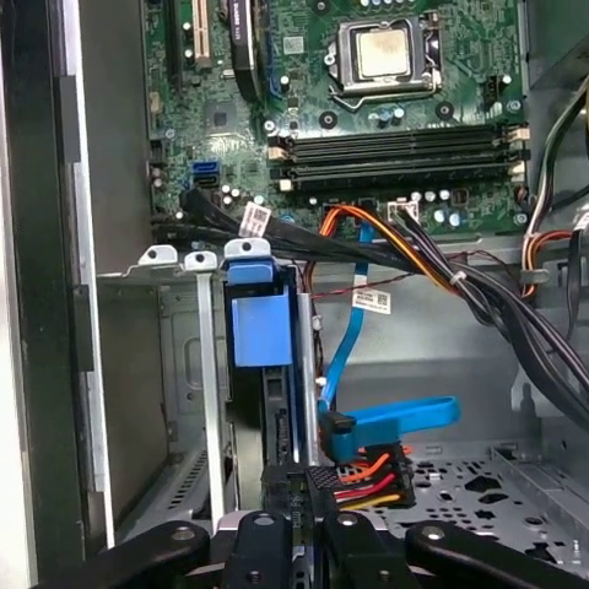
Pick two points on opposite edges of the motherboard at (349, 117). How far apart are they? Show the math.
Physical size ≈ 24.5 cm
Endpoints: (150, 117), (524, 117)
Size in pixels = 524 - 150 = 374 px
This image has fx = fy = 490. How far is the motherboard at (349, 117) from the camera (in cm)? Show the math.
Distance from the camera = focal length * physical size / size in pixels = 490 * 24.5 / 374 = 32.1 cm
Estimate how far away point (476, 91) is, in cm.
31.3
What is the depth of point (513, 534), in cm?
22.6
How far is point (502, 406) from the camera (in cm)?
33.2
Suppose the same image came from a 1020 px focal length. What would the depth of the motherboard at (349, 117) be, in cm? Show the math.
Distance from the camera = focal length * physical size / size in pixels = 1020 * 24.5 / 374 = 66.8 cm
